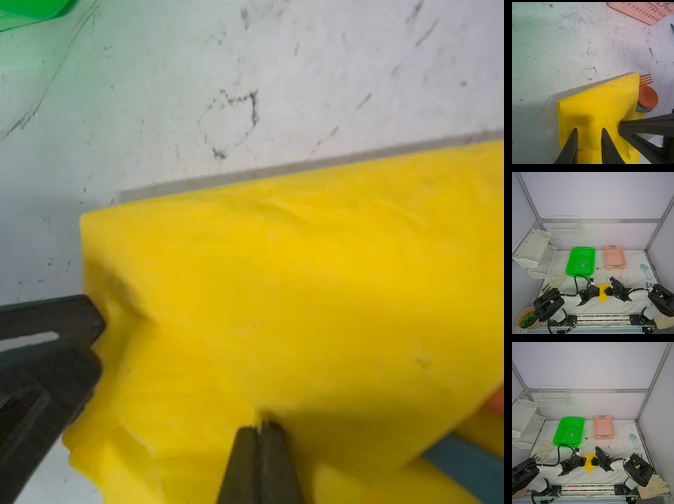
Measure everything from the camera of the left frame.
Prompt: In the end effector's frame, where vertically is the napkin at (330, 291) compared with the gripper's line of pointing?
a. 1.6 in down
b. 1.6 in up
Response: b. 1.6 in up

Prompt: In which lateral direction, left or right, does the napkin at (330, 291) sit relative to the gripper?
a. left
b. right
Response: b. right

Prompt: What's the depth of the napkin at (330, 291) in this frame?
a. 1.8 in
b. 3.3 in
Response: b. 3.3 in

